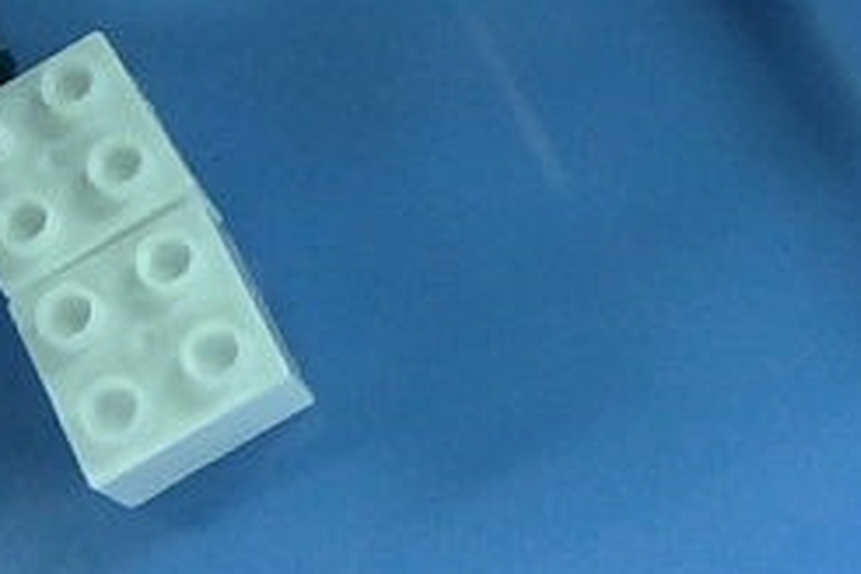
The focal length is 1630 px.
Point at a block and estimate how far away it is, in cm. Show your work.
Pixel: (159, 355)
Opposite edges: (98, 249), (210, 459)
Size in the image = sqrt((210 - 98)^2 + (459 - 249)^2) = 238 px
Physical size ≈ 3.6 cm
Distance = focal length * physical size / size in the image = 1630 * 3.6 / 238 = 24.7 cm
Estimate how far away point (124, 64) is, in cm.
28.0
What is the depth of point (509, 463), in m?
0.251
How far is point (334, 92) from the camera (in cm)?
27.6
